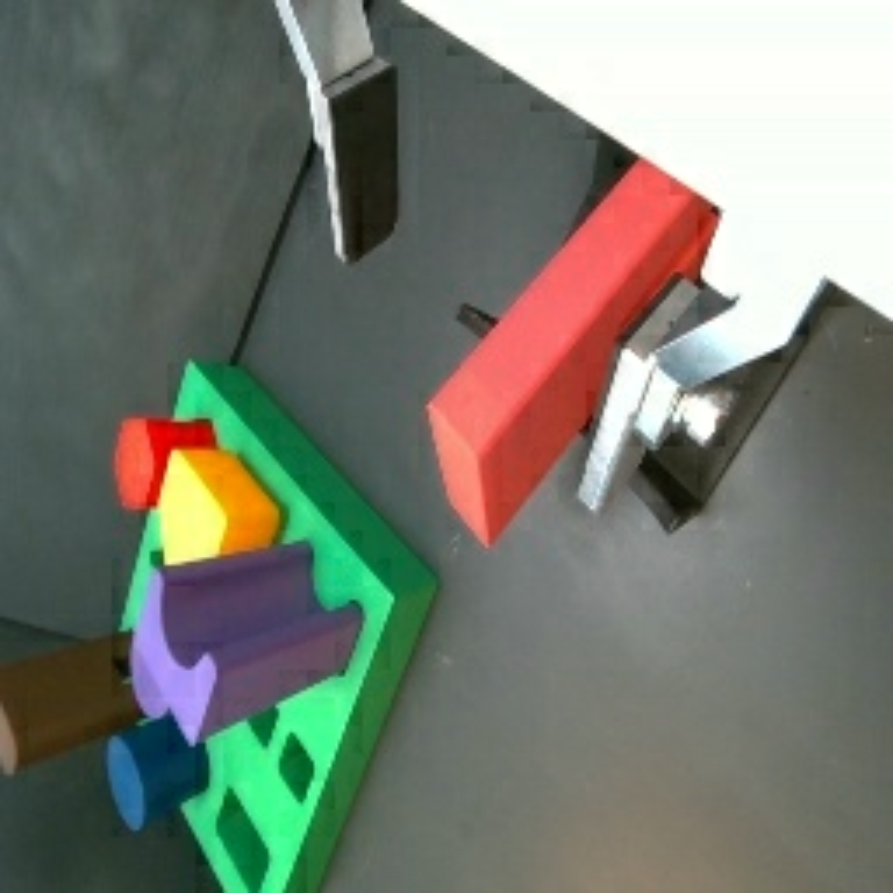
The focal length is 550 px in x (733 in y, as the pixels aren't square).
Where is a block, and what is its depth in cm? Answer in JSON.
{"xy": [211, 504], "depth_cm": 32.1}
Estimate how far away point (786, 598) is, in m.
0.251
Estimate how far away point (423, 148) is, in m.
0.361
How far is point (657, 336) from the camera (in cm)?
10.7
